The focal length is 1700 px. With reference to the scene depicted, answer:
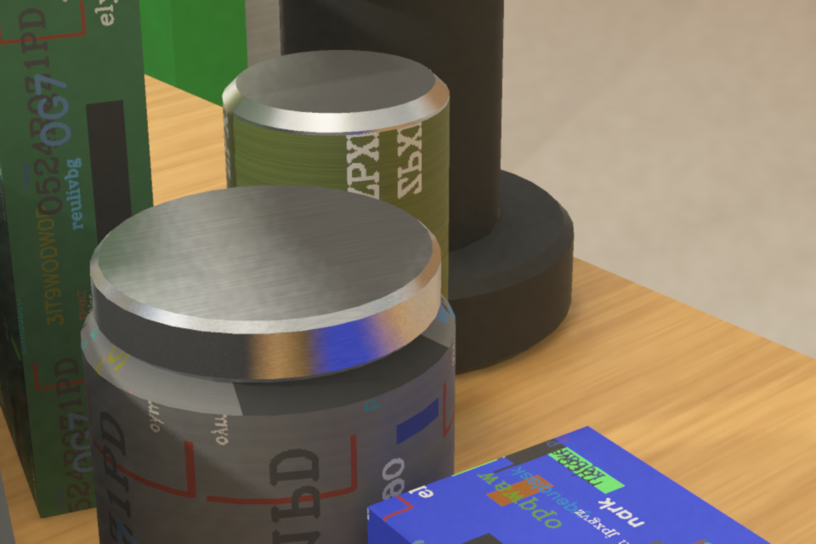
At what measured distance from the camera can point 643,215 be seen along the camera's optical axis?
8.480 feet

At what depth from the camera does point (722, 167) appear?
2767 mm

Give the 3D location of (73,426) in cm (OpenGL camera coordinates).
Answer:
(-9.8, -4.5, -49.7)

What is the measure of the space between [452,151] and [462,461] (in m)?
0.111

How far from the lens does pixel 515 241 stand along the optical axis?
1.980 feet

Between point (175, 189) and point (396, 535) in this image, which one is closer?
point (396, 535)

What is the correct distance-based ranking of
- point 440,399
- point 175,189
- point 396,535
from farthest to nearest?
point 175,189 > point 440,399 > point 396,535

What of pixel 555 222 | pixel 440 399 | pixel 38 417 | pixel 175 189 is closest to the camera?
pixel 440 399

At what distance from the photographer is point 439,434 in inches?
15.66

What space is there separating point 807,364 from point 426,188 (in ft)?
0.593

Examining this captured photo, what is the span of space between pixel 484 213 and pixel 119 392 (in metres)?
0.247

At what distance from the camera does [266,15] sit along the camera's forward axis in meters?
2.081

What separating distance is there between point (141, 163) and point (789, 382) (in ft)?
0.792

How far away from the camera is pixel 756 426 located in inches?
21.83

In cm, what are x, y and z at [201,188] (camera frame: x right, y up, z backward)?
(-9.0, 3.7, -74.4)

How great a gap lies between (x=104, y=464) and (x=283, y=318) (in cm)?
6.4

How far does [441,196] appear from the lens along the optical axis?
0.496m

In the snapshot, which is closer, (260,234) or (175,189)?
(260,234)

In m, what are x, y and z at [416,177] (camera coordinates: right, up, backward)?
(0.003, 0.027, -0.481)

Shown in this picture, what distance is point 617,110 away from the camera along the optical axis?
9.899ft

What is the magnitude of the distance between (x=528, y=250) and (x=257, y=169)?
14.7 centimetres

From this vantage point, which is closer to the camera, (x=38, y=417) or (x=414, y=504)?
(x=414, y=504)

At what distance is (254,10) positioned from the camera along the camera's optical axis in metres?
2.067
